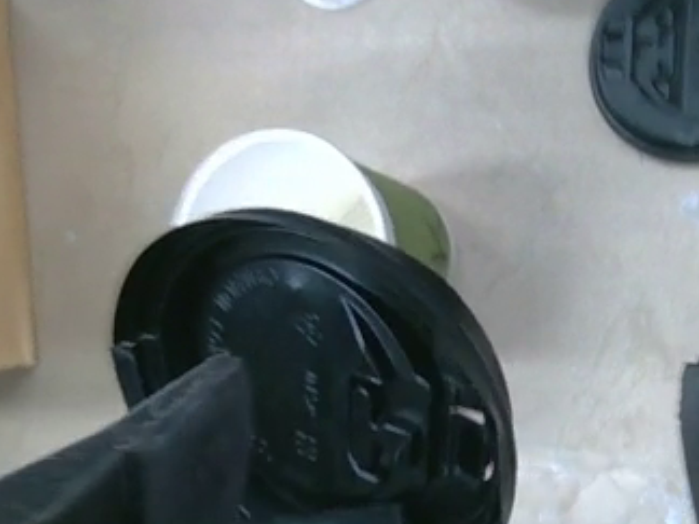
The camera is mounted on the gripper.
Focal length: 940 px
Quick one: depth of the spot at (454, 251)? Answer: 17.0 inches
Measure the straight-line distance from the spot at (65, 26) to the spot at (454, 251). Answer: 10.1 inches
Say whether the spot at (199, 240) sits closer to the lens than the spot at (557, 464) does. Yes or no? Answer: Yes
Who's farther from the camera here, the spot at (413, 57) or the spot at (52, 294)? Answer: The spot at (52, 294)
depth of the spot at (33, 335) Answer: 21.4 inches
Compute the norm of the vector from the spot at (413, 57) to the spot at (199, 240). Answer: 11.3 inches
